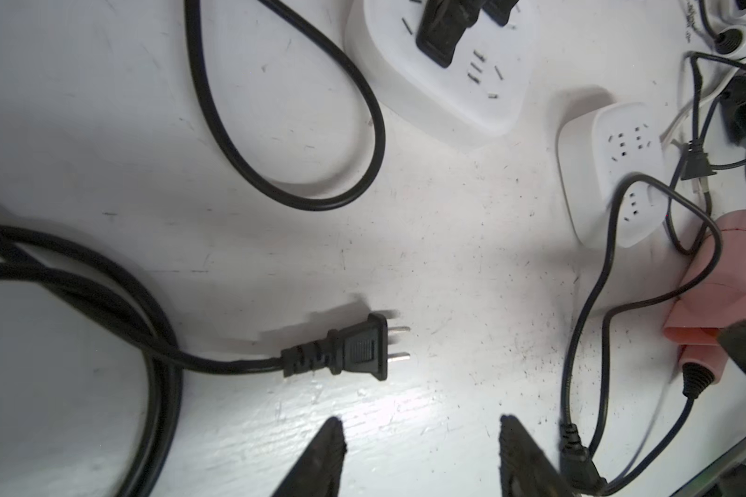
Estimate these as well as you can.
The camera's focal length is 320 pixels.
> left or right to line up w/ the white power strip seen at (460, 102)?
Right.
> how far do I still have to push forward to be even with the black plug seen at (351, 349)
Approx. 1.8 inches.
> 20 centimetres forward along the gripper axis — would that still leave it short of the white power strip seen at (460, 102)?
No.
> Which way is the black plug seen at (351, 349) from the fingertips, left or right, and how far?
Left: 1.2 inches.
